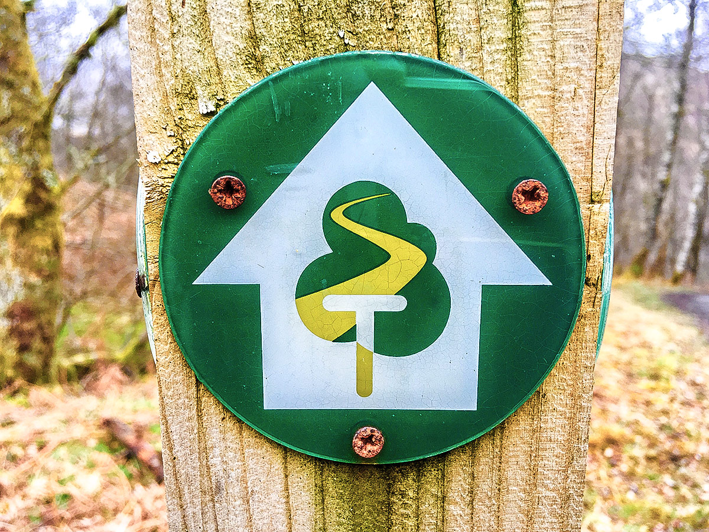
> Find the true width of the round trail marker.
9.0 cm
> Find the true width of the upward pointing arrow @ (305, 242).
7.1 cm
